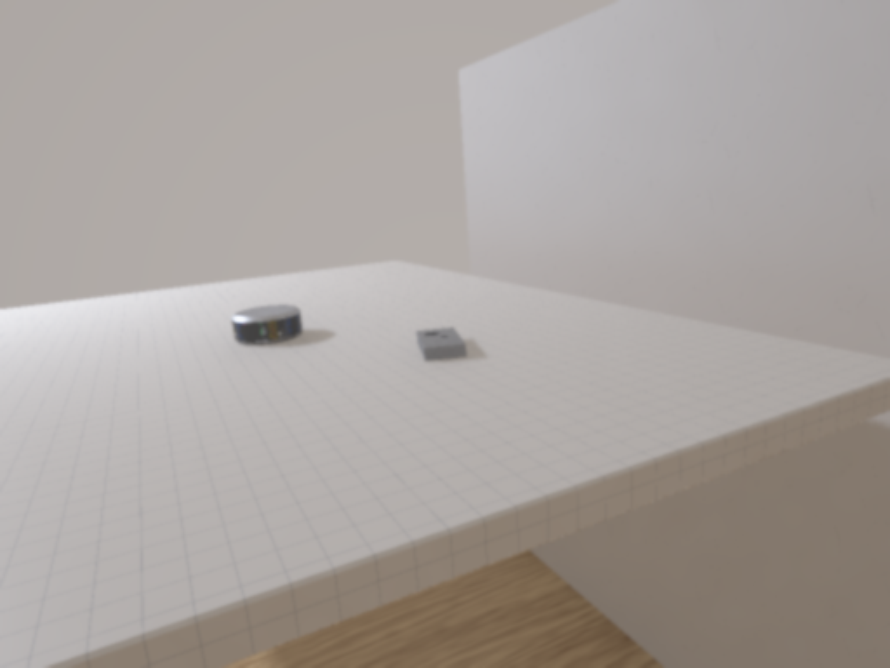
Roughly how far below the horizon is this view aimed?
14°.

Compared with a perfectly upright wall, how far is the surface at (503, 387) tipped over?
90°.

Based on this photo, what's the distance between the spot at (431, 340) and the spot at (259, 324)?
226 mm.

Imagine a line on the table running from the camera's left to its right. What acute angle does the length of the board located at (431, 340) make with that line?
82°.

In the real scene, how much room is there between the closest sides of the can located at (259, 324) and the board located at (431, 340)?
166 mm.

